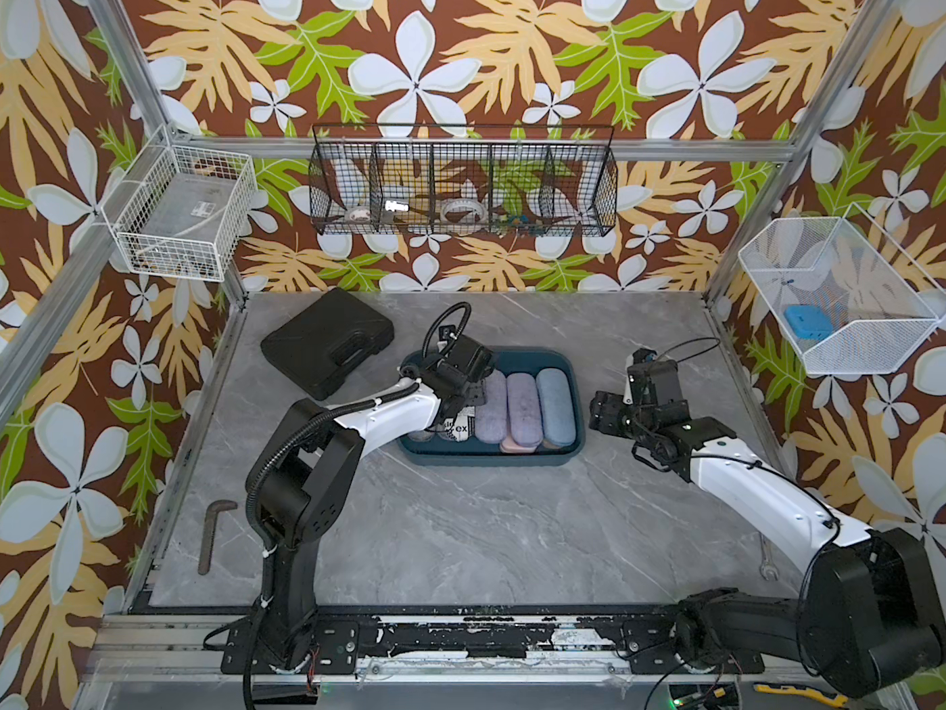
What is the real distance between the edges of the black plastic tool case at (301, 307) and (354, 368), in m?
0.190
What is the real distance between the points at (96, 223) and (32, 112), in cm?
16.0
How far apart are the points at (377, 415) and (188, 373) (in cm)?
66.0
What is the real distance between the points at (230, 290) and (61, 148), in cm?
55.4
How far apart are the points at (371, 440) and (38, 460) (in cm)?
46.7
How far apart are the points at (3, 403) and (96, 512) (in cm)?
25.7
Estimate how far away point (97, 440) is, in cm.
76.7
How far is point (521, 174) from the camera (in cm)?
97.6
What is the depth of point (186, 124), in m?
0.924
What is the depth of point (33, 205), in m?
0.646
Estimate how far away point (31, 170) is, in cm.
64.5
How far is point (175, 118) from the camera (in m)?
0.924
